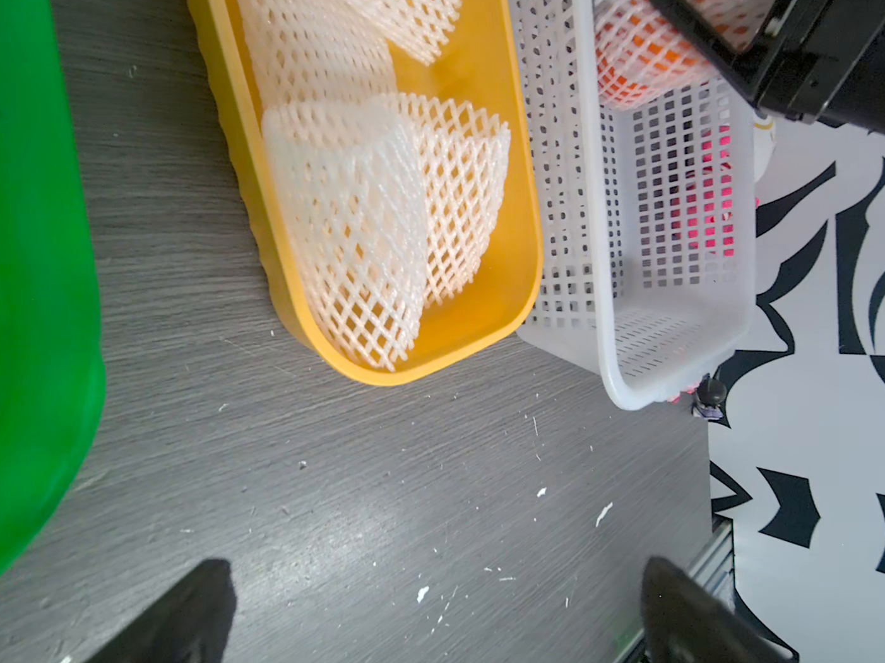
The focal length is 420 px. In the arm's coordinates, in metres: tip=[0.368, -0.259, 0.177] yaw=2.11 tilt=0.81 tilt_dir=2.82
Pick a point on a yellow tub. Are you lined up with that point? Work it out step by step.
Yellow tub: at (475, 72)
Going straight down, the gripper lands at: (235, 458)
Error right in the picture: about 0.113 m
Error up in the picture: about 0.200 m
Picture right, in the arm's axes = (cos(yaw), sin(yaw)) = (cos(2.11), sin(2.11)) = (-0.513, 0.858)
Picture up, in the arm's axes = (-sin(yaw), cos(yaw)) = (-0.858, -0.513)
Move = error right * picture right + error up * picture up = 0.113 * (-0.513, 0.858) + 0.200 * (-0.858, -0.513) = (-0.230, -0.006) m
Target = tip + move = (0.368, -0.259) + (-0.230, -0.006) = (0.138, -0.265) m
Length of the move = sqrt((-0.230)^2 + (-0.006)^2) = 0.230 m
Lined up (within 0.02 m)? 0.230 >= 0.02, so no
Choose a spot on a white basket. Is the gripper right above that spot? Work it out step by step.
White basket: at (669, 303)
Going straight down, the gripper lands at: (235, 458)
Error right in the picture: about 0.391 m
Error up in the picture: about 0.097 m
Picture right, in the arm's axes = (cos(yaw), sin(yaw)) = (cos(2.11), sin(2.11)) = (-0.513, 0.858)
Picture up, in the arm's axes = (-sin(yaw), cos(yaw)) = (-0.858, -0.513)
Move = error right * picture right + error up * picture up = 0.391 * (-0.513, 0.858) + 0.097 * (-0.858, -0.513) = (-0.284, 0.286) m
Target = tip + move = (0.368, -0.259) + (-0.284, 0.286) = (0.084, 0.027) m
Length of the move = sqrt((-0.284)^2 + 0.286^2) = 0.403 m
Lined up (within 0.02 m)? 0.403 >= 0.02, so no
